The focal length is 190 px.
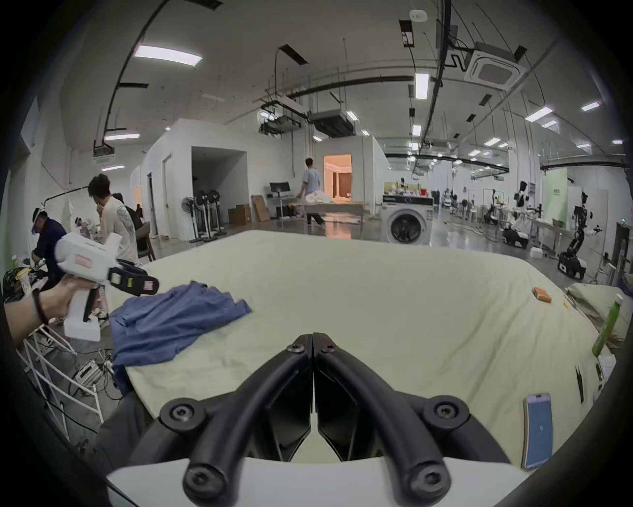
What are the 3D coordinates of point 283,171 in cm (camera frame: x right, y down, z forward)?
(-128.3, -317.7, 669.4)

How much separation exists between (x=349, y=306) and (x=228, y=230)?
5114 mm

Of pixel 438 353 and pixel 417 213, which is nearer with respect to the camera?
pixel 438 353

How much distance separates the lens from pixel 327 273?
2.200ft

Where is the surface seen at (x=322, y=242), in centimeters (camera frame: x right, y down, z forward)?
(3.2, -6.6, 108.4)

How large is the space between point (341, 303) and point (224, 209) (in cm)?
689.9

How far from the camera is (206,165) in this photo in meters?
5.749

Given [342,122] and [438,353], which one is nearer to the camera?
[438,353]

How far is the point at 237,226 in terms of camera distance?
212.09 inches

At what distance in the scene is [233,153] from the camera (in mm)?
5120

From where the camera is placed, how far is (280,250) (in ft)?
3.139

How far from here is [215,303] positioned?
40.8 cm

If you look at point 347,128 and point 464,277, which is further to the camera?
point 347,128

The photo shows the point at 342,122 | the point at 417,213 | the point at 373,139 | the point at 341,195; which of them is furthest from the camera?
the point at 341,195

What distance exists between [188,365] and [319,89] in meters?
5.724

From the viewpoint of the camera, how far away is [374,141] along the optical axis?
243.07 inches

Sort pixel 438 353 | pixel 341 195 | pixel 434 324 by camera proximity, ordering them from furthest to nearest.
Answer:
pixel 341 195 > pixel 434 324 > pixel 438 353

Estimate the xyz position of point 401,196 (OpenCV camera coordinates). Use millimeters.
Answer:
(934, -636, 1875)

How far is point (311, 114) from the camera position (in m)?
5.167

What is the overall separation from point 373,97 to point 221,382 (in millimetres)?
9399

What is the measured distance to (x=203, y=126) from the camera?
365.1 cm

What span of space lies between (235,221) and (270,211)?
1.320 metres

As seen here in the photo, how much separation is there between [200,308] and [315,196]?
2.293 metres
